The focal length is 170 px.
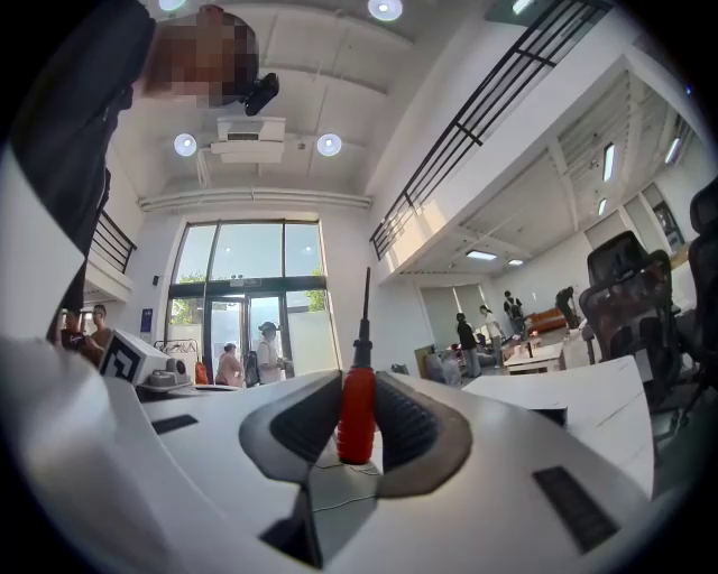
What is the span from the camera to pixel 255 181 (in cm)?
390.7

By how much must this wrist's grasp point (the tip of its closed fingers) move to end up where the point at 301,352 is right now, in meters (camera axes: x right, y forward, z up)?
(-1.210, 3.084, -1.264)

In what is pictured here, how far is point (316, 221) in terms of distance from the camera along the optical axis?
14.749 ft

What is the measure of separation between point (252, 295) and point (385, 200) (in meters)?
3.906

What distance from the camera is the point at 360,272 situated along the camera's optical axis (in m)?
4.097

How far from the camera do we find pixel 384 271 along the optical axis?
12.396 feet

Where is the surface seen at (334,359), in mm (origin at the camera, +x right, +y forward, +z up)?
(-555, 3362, -1505)

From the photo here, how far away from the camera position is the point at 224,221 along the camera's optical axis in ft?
11.763

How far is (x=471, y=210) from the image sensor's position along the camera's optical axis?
1.967 meters

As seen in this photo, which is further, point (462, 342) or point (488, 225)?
point (462, 342)

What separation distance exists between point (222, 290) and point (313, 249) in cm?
233.2

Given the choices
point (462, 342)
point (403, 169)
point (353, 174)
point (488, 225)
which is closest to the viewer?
point (488, 225)

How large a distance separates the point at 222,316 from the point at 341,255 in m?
3.021

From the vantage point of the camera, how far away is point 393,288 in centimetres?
425.2

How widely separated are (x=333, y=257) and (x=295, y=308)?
150.5cm

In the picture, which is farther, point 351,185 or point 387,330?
point 351,185

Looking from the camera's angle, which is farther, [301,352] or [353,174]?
[353,174]

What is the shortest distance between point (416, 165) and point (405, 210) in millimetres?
983

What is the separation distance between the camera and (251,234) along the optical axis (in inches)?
147.59

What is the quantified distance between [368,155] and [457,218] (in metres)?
3.513

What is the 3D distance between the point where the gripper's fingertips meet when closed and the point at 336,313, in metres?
3.501

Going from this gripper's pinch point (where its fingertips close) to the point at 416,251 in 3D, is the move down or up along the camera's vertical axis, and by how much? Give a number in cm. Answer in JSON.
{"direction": "up", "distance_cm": 67.9}

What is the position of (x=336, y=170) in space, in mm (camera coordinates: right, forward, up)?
(-789, 4618, 3647)

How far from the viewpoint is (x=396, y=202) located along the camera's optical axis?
336.5 centimetres

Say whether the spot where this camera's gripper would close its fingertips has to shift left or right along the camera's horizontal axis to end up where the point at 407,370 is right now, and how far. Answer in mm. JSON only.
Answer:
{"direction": "right", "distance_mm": 1072}

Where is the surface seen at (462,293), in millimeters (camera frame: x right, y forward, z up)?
(3590, 5452, -192)

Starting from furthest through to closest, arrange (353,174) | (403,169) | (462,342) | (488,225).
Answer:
(353,174) → (462,342) → (403,169) → (488,225)
